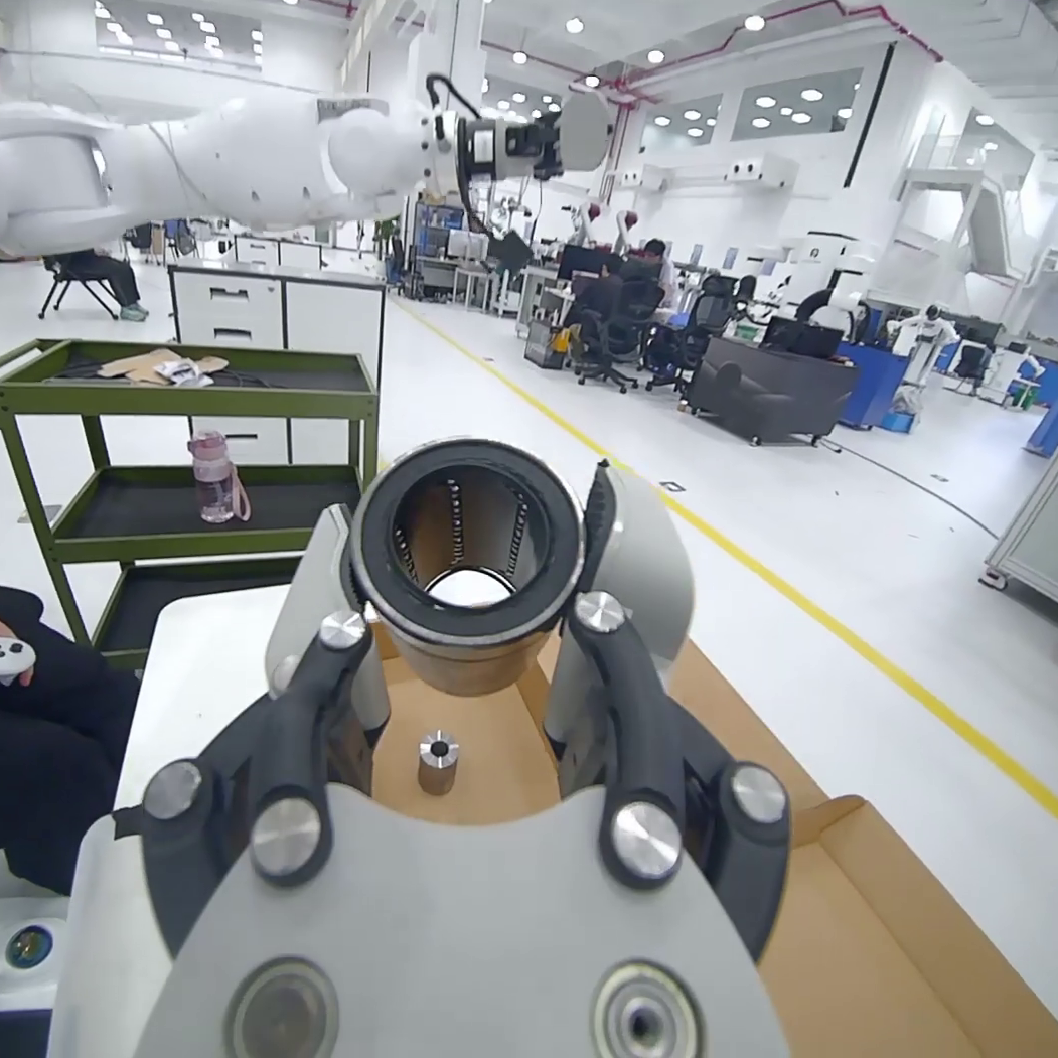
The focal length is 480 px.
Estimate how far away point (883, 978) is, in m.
0.328
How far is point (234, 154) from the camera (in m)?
0.429
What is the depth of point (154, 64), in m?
5.175
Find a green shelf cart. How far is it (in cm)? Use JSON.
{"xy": [130, 513], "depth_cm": 109.1}
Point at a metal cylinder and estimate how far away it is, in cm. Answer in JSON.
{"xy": [439, 753], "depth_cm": 45.8}
